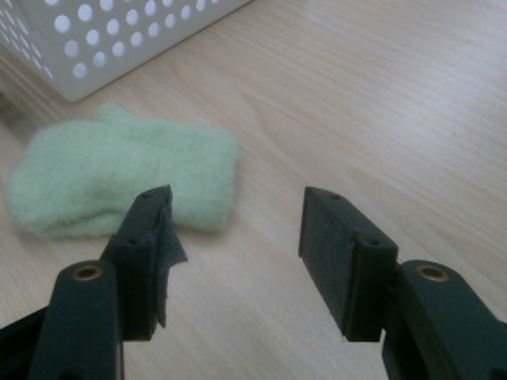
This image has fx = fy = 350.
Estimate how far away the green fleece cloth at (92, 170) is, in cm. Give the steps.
Actual size ≈ 11.1 cm
Edge pixels: (14, 174), (235, 165)
Size in the image = √((235 − 14)² + (174 − 165)²) = 221 px
Distance = focal length × actual size / size in the image = 350 × 11.1 / 221 = 17.6 cm
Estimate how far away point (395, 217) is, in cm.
17.4
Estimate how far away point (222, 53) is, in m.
0.26
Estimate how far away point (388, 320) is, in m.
0.07
